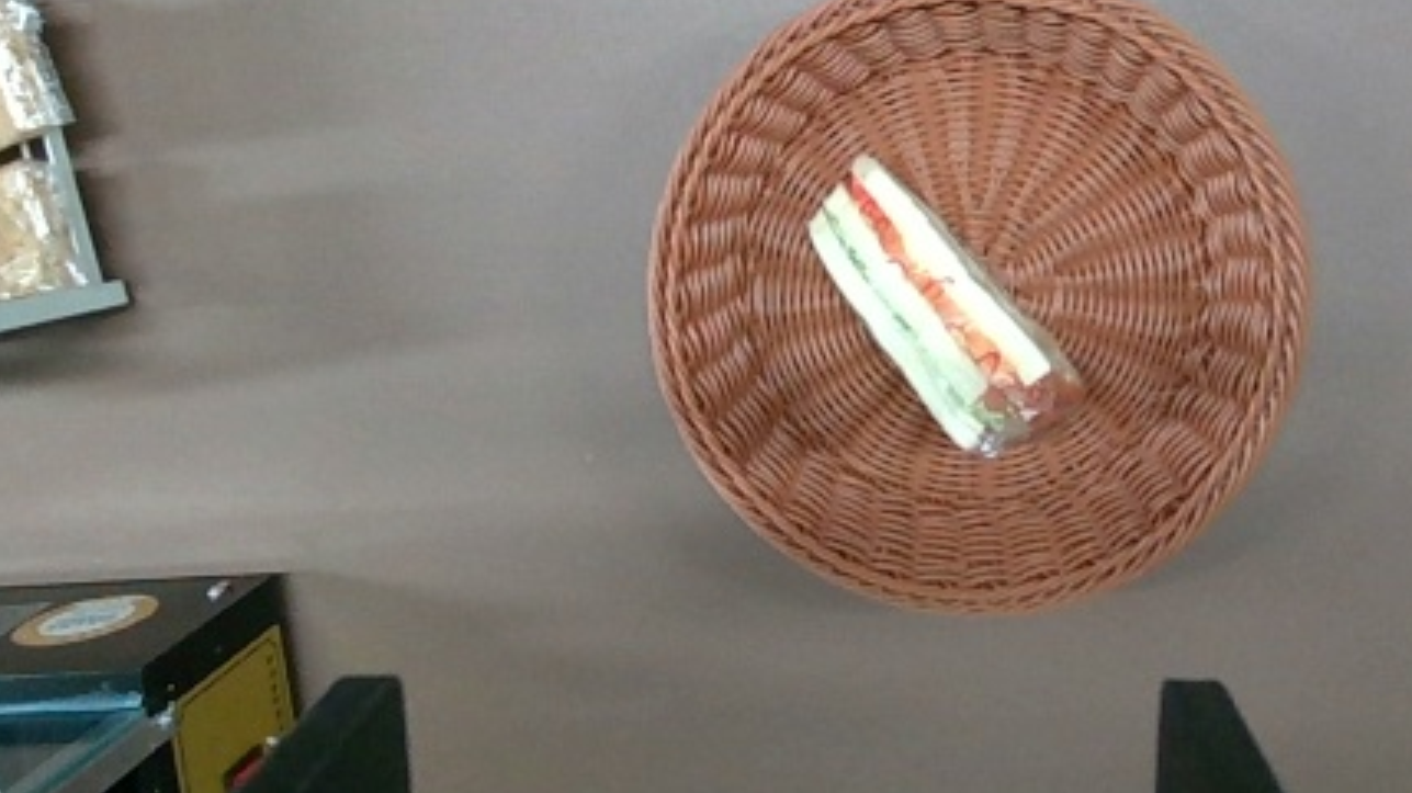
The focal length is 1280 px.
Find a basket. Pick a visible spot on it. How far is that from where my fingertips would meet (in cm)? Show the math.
Where the fingertips would meet: at (793, 699), depth ≈ 16.3 cm
Basket: at (1143, 110), depth ≈ 58.7 cm
Ahead = object depth - fingertip depth = 58.7 - 16.3 = 42.4 cm
Right of the fingertips ≈ 13.0 cm
Down from the fingertips ≈ -13.5 cm
Total distance = √(ahead² + right² + down²) = √(42.4² + 13.0² + (-13.5)²) = 46.4 cm
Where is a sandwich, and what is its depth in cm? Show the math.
Pixel: (939, 307)
Edges: (883, 349), (979, 264)
Size in the image = √((979 - 883)² + (349 - 264)²) = 128 px
True size ≈ 5.4 cm
Depth = focal length × true size / size in the image = 1280 × 5.4 / 128 = 54.0 cm
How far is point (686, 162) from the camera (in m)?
0.571
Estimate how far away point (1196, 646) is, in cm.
64.4
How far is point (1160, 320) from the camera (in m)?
0.609
